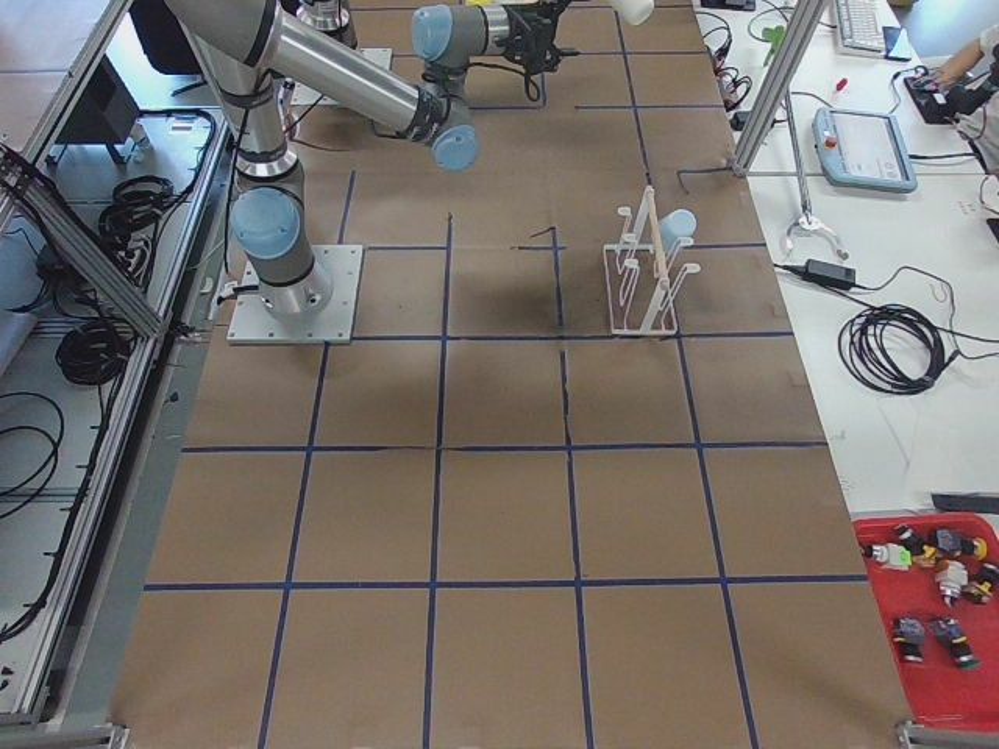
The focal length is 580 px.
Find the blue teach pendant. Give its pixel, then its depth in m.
(854, 149), 1.520 m
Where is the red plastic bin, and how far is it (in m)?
(942, 692), 0.921 m
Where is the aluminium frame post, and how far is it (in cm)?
(799, 31), 110.2 cm
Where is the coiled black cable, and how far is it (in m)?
(892, 350), 1.235 m
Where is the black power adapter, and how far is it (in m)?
(824, 270), 1.328 m
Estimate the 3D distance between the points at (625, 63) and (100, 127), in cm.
197.9
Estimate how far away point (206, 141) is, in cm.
240.8
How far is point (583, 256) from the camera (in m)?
1.284
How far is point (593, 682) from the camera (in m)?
0.872
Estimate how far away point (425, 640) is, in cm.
90.6
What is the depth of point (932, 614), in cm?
97.6
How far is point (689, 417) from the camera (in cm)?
109.0
